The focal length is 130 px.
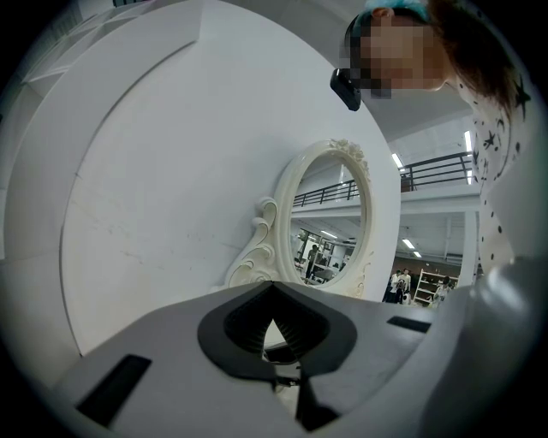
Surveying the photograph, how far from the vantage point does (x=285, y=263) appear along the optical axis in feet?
1.22

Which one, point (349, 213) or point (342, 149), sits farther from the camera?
point (349, 213)

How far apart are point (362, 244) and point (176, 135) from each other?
86.0 centimetres

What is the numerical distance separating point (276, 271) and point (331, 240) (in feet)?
0.92

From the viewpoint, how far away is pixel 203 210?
336 millimetres

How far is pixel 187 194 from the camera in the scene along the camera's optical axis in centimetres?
31.9

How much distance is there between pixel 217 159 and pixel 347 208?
0.56 m

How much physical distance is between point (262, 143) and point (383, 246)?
93.1 cm

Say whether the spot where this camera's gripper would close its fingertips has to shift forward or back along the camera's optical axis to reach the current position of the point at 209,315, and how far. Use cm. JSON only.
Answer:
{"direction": "back", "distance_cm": 5.5}

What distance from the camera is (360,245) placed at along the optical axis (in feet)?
1.84

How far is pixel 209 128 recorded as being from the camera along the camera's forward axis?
1.089 feet

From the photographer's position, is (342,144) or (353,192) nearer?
(342,144)

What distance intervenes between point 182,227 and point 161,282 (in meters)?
0.18

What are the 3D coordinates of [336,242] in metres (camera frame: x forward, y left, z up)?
(0.517, -0.266, -0.096)

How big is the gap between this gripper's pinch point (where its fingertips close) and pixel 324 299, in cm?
4.5

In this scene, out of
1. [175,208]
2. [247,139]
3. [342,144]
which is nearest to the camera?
[175,208]

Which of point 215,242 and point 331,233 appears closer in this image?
point 215,242

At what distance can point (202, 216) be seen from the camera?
1.100ft

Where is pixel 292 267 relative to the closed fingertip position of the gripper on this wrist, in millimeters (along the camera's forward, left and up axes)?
(271, -49, -92)

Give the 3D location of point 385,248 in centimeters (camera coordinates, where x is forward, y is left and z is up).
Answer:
(72.2, -77.5, -19.7)

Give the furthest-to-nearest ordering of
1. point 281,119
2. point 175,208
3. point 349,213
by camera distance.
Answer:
point 349,213, point 281,119, point 175,208

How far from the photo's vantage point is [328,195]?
0.49 m

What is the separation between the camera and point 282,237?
0.36m

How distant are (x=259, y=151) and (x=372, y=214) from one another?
0.60 meters

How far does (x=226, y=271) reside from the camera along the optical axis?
14.04 inches

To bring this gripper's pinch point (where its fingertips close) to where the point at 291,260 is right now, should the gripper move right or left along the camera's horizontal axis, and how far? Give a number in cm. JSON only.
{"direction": "right", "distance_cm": 4.6}

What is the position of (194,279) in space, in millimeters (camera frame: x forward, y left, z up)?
(322, 229, -172)
